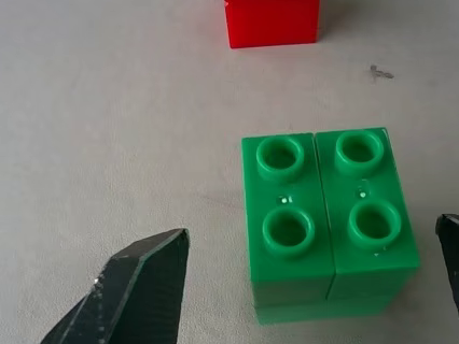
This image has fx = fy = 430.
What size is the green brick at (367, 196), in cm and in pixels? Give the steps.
Real size ≈ 4.1 cm
Opposite edges: (362, 130), (376, 310)
Size in the image = √((376 - 362)² + (310 - 130)²) = 181 px
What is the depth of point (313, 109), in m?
0.133
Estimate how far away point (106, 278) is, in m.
0.072
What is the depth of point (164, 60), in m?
0.143
